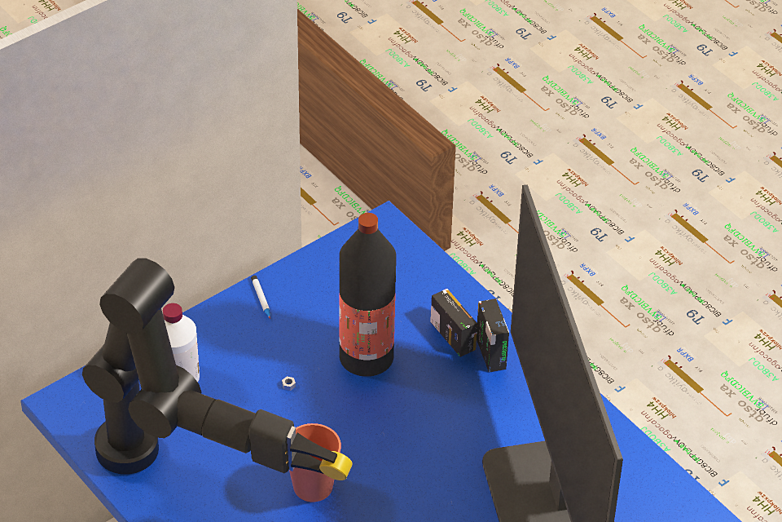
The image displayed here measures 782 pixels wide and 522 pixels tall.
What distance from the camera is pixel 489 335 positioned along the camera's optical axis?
353.8cm

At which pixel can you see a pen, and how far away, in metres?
(261,295), 3.682 metres

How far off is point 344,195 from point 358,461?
162.9cm

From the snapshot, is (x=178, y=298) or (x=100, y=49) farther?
(x=178, y=298)

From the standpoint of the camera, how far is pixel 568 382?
10.346 ft

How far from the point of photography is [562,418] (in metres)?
3.222

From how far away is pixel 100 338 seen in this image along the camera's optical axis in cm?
402.9

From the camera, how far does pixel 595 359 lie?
15.409ft

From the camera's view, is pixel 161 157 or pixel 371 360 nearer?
pixel 371 360

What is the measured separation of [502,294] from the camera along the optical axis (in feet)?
15.818

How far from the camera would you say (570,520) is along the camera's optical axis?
3.373m

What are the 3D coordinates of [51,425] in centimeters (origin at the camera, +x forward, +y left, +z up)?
(349.8, 53.0, -25.6)

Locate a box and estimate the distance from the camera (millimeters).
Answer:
[454,322], 3576 millimeters

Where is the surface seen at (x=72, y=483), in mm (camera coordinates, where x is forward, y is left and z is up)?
(4238, 601, -420)

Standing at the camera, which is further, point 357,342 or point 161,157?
point 161,157

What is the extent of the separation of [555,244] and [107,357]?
6.028ft

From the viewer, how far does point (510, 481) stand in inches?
134.77

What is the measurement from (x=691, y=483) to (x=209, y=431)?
0.764 metres

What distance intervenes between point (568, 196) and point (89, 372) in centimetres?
195.5
